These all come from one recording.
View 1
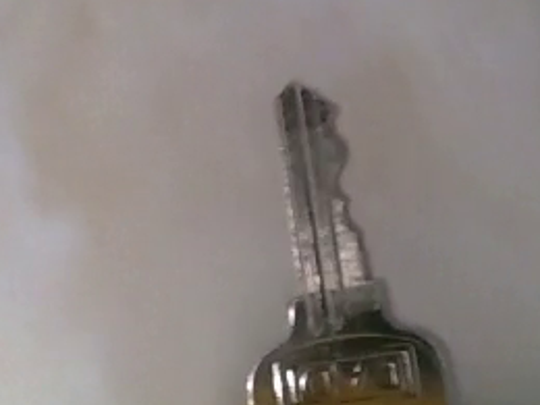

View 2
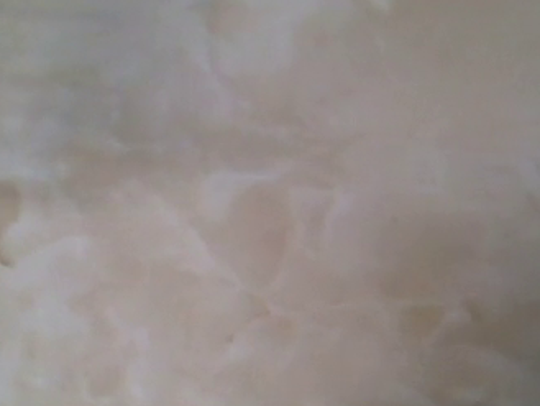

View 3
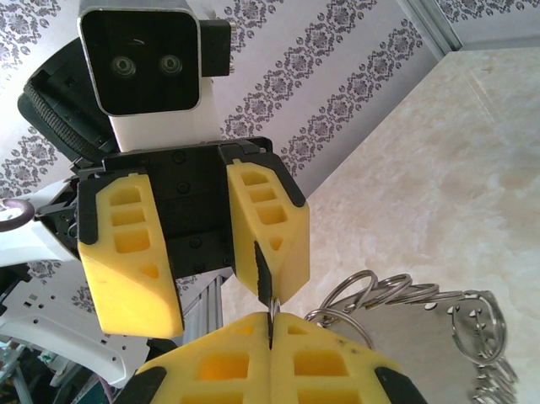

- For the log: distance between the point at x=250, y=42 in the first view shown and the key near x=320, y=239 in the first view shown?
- ~2.8cm
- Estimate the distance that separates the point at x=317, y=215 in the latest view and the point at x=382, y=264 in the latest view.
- I'd say 22.4cm.
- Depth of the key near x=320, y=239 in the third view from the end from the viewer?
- That's 10.7cm.
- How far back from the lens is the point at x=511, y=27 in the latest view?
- Close to 54.1cm.
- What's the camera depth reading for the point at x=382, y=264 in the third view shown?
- Its depth is about 45.0cm.
